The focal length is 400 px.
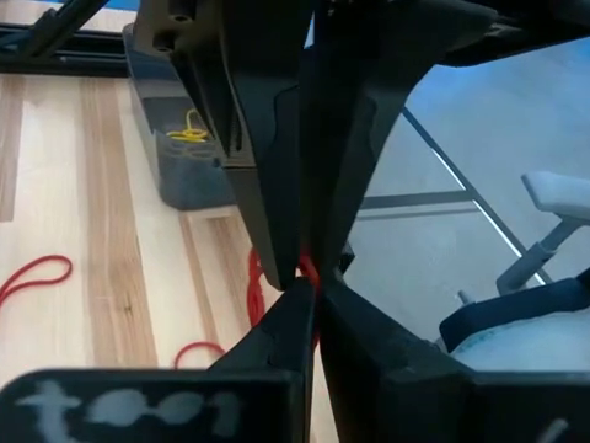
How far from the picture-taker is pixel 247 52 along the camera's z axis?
0.082 meters

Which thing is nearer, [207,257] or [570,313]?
[207,257]

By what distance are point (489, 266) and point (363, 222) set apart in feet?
1.855

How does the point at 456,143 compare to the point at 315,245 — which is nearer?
the point at 315,245

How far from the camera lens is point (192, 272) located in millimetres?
313

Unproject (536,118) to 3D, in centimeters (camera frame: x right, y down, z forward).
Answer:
(171.8, -73.1, 287.5)

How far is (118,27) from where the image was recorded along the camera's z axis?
53.0 cm

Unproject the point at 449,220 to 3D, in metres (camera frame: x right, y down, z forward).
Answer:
(0.696, -0.003, 1.821)

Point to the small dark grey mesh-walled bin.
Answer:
(182, 172)

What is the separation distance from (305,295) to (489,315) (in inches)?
30.62

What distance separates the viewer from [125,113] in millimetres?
424

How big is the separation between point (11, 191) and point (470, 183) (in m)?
2.099

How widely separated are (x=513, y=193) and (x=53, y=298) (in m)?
2.280

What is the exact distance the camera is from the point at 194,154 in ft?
1.068

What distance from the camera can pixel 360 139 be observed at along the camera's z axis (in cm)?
10.1

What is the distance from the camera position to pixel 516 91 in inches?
123.14

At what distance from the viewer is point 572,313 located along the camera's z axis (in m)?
0.736

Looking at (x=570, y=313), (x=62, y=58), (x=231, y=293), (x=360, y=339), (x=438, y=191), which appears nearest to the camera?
(x=360, y=339)
